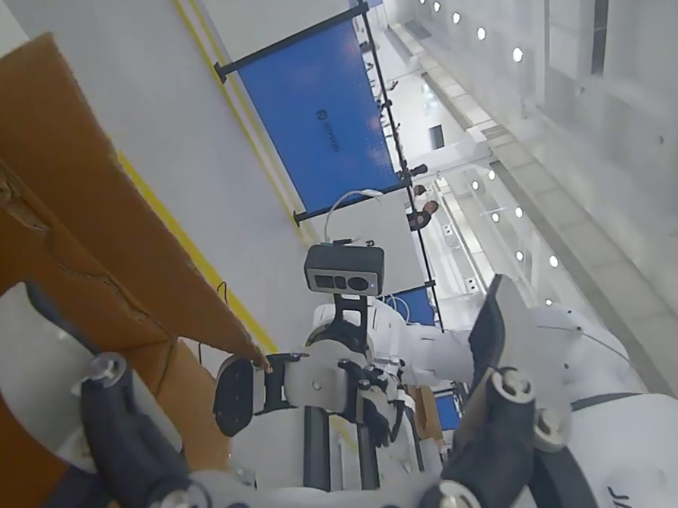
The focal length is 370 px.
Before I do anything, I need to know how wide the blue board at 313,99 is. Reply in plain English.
The estimated width of the blue board at 313,99 is 0.89 meters.
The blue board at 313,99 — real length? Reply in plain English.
Along its longest axis, the blue board at 313,99 measures 1.30 meters.
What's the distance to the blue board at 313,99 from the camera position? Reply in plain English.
In camera coordinates, the blue board at 313,99 has a depth of 2.81 meters.
